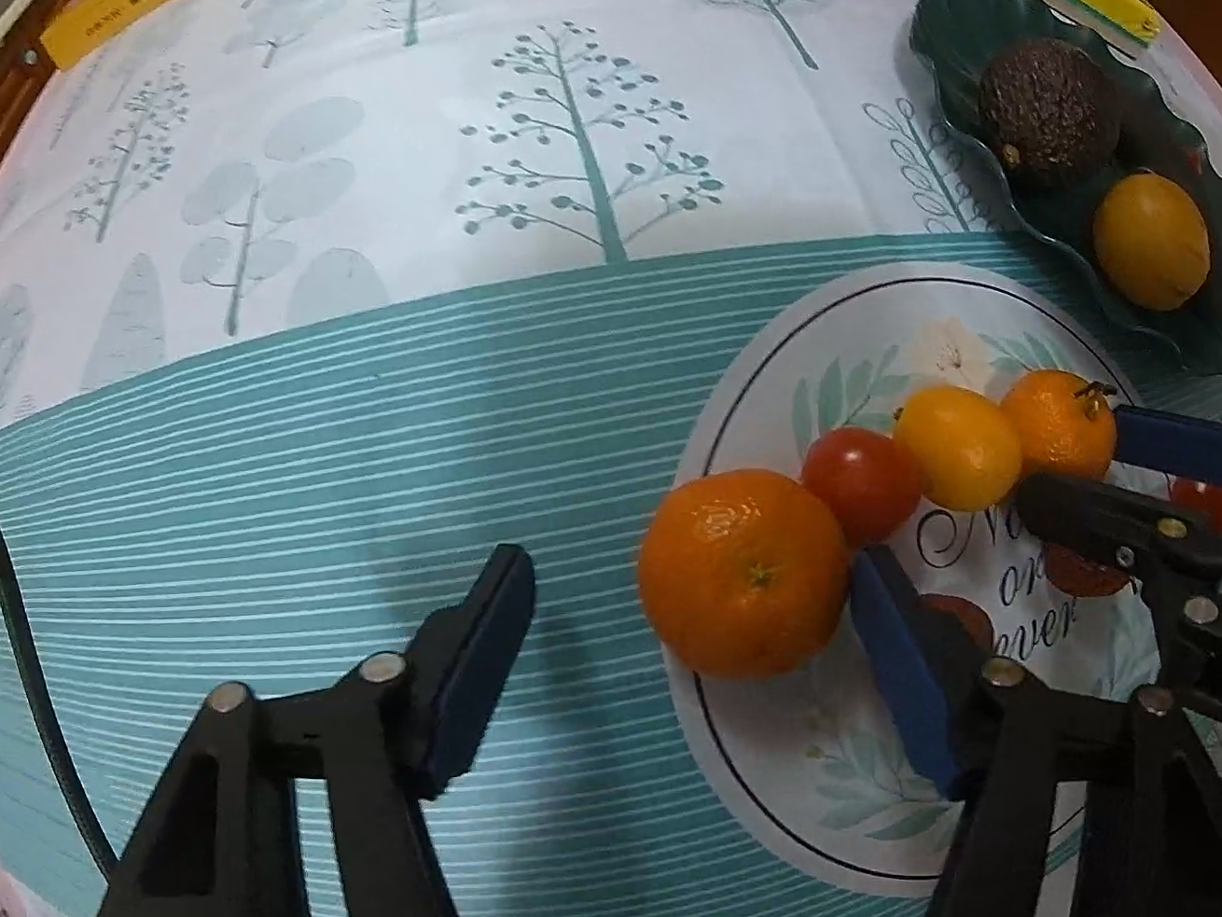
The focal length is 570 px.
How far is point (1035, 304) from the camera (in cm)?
17.8
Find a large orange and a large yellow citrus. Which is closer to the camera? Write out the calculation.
Large orange: at (742, 562), depth ≈ 10.4 cm
Large yellow citrus: at (955, 431), depth ≈ 12.9 cm
Depths: 10.4 < 12.9
Closer to the camera: large orange
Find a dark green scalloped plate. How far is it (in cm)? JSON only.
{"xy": [960, 27], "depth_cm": 21.0}
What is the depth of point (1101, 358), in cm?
17.6
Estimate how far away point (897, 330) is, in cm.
16.6
